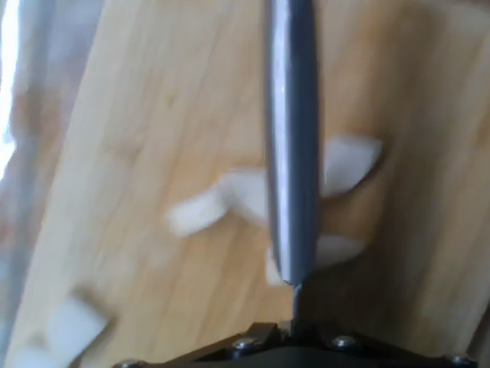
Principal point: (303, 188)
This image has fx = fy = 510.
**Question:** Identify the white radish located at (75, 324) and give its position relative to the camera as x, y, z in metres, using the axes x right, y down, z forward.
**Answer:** [-0.121, 0.072, 0.276]

